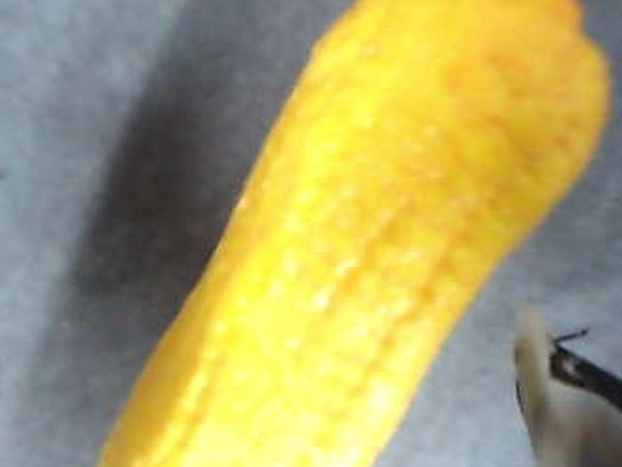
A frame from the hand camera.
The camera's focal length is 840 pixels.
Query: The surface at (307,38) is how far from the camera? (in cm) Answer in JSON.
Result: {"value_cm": 14.5}
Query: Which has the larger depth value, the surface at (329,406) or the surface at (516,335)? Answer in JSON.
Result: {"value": "surface at (516,335)"}
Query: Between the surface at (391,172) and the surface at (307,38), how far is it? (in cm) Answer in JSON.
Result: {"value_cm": 4.3}
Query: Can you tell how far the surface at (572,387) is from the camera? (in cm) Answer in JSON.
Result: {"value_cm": 11.9}
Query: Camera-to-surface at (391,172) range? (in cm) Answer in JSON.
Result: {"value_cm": 11.3}
